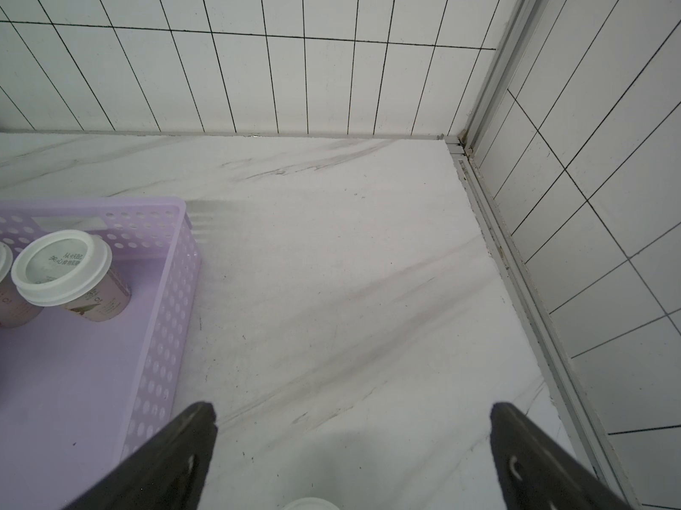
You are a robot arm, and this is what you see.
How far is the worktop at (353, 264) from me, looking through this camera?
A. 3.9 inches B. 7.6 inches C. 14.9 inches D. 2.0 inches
C. 14.9 inches
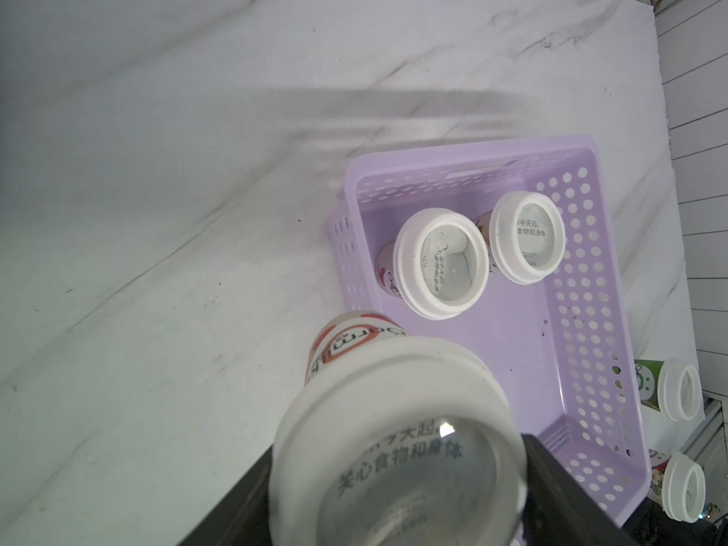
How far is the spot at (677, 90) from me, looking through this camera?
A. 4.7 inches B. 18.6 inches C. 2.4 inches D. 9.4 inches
B. 18.6 inches
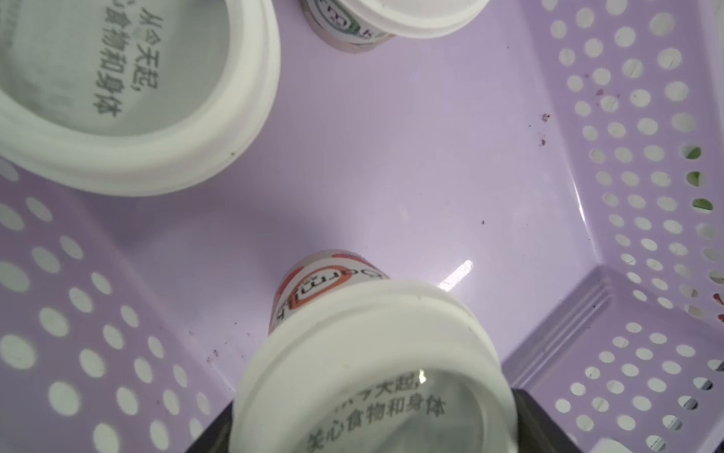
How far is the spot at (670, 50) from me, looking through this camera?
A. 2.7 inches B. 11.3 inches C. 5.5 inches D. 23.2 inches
C. 5.5 inches
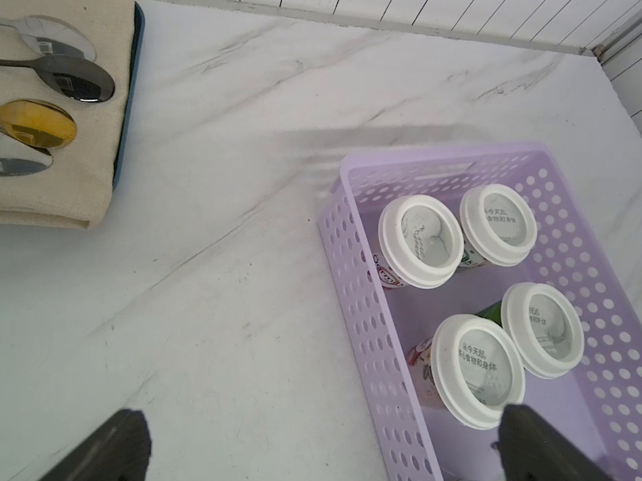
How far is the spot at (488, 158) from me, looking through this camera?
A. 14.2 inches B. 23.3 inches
A. 14.2 inches
